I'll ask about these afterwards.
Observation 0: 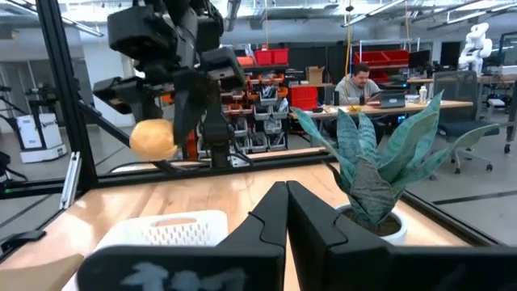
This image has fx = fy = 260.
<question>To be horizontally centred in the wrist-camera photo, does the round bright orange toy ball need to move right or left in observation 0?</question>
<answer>right</answer>
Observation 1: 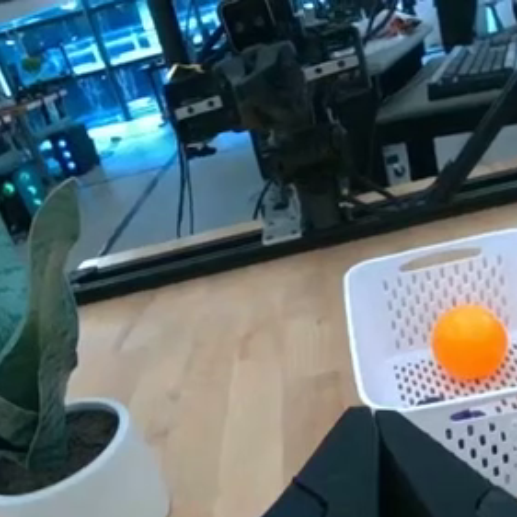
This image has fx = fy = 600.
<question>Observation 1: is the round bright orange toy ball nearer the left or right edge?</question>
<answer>right</answer>
